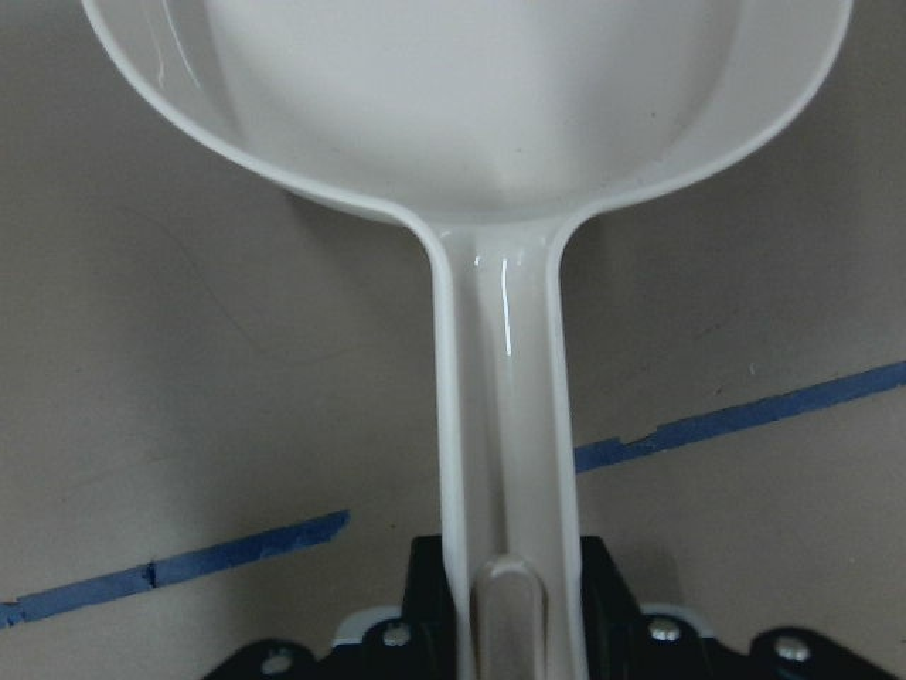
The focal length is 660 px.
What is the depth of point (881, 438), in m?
0.271
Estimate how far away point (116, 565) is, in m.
0.252
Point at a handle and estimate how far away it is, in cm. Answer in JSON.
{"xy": [507, 473], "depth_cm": 15.0}
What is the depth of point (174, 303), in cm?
25.4
